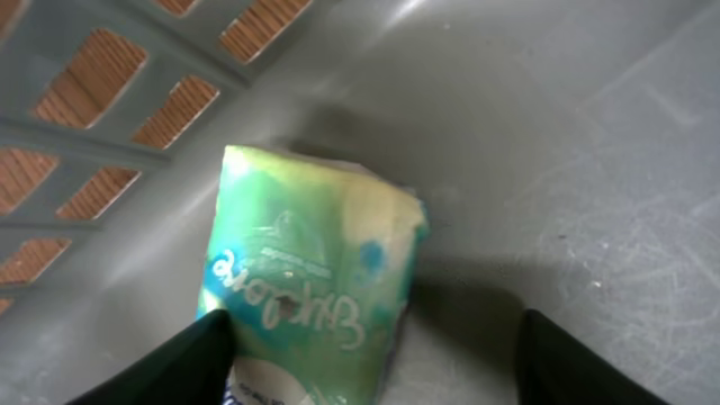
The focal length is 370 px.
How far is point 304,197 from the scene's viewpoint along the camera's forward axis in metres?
0.08

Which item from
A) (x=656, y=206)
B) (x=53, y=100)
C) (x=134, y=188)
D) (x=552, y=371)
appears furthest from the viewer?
(x=53, y=100)

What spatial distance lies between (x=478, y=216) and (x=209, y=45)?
3.30 inches

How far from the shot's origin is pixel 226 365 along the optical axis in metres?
0.09

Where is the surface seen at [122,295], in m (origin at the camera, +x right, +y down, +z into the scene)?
(-0.092, 0.035, 0.139)

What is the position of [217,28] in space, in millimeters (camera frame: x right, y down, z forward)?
(-35, -42, 87)

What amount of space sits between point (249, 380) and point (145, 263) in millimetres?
74

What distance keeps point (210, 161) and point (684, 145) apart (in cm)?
13.2

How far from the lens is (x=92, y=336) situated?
0.474 feet

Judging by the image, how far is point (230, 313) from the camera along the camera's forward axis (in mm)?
87

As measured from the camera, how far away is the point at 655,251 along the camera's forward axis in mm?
92

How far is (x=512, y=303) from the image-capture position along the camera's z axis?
0.332 ft

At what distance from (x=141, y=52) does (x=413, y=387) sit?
0.19 m

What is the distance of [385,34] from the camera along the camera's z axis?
0.11m

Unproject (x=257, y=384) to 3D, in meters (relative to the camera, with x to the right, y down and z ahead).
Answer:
(-0.025, 0.043, 0.087)

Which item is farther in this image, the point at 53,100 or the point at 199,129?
the point at 53,100

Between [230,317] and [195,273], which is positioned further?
[195,273]

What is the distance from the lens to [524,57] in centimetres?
9.9

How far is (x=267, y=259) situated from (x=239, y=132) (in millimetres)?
50

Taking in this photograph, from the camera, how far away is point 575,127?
3.78 inches

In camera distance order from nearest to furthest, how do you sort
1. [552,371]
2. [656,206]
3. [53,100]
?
[552,371], [656,206], [53,100]

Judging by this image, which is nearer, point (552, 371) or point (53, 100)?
point (552, 371)

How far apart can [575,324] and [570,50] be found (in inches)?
2.87
